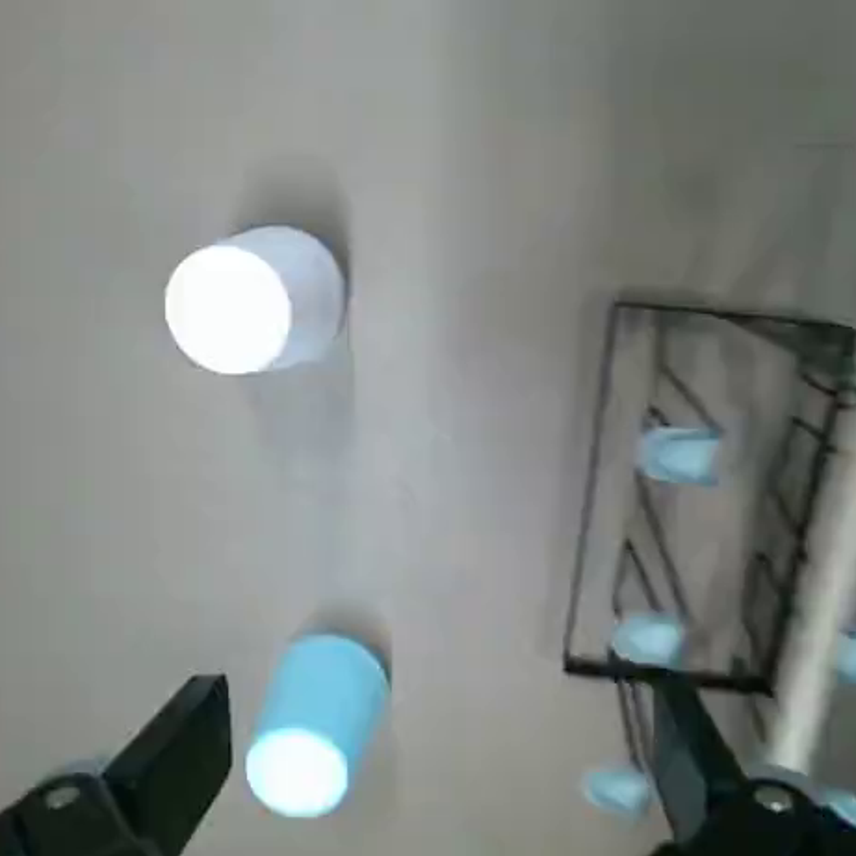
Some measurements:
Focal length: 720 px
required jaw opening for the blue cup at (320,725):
6.5 centimeters
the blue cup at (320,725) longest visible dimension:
10.7 centimeters
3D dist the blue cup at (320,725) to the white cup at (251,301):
22.4 centimeters
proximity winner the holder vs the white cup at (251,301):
The white cup
